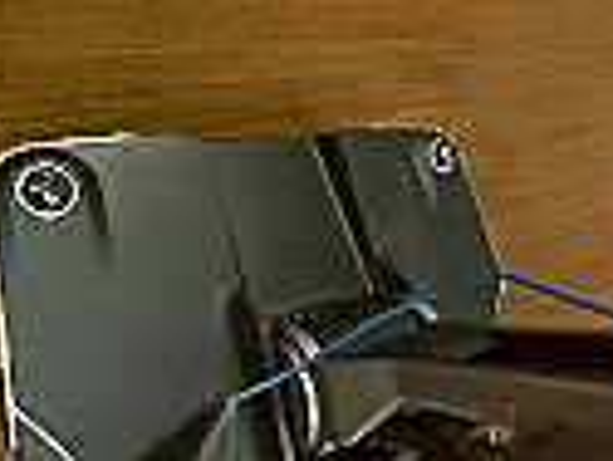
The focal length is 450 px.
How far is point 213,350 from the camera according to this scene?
45.8cm

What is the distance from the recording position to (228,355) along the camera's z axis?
46.1cm

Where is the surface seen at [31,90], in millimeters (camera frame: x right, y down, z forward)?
(-440, -224, 705)

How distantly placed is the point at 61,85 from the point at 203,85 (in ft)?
0.84

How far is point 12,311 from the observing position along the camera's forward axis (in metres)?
0.40

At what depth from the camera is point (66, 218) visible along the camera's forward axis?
1.429 feet

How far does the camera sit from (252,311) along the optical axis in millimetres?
489

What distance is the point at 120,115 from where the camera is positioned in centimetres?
67.4

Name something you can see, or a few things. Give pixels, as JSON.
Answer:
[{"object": "thin blue cable", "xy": [384, 311]}]

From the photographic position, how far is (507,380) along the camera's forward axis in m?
0.26

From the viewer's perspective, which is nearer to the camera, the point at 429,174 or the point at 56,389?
the point at 56,389

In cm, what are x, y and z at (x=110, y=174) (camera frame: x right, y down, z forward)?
(-20.7, -6.0, 46.7)

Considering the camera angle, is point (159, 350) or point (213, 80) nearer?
point (159, 350)

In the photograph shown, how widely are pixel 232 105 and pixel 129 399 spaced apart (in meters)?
0.44

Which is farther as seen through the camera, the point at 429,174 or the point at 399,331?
the point at 429,174

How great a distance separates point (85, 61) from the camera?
0.75 m

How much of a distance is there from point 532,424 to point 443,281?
39.2 cm

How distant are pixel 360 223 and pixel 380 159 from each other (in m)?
0.11
